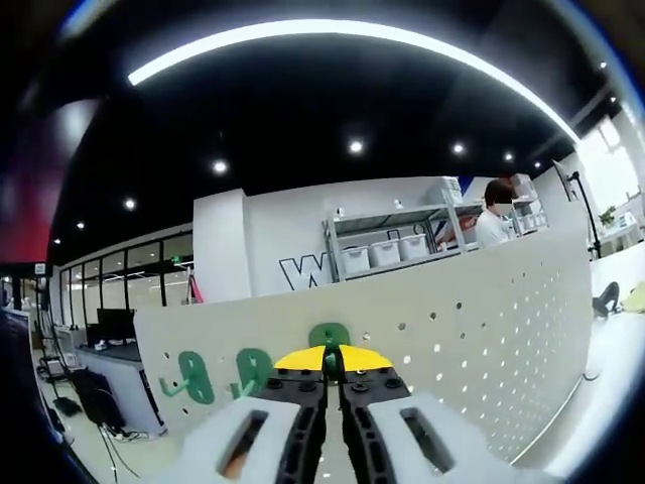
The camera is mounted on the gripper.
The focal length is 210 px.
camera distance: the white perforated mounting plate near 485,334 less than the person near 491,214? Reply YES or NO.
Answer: YES
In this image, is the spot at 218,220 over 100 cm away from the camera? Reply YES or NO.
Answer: YES
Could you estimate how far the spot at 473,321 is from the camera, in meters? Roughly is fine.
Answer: roughly 0.14 m
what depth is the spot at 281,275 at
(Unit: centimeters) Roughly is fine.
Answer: roughly 253 cm
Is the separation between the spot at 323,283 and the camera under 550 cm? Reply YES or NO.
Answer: YES
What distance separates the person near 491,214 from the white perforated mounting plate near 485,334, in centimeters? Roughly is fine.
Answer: roughly 159 cm
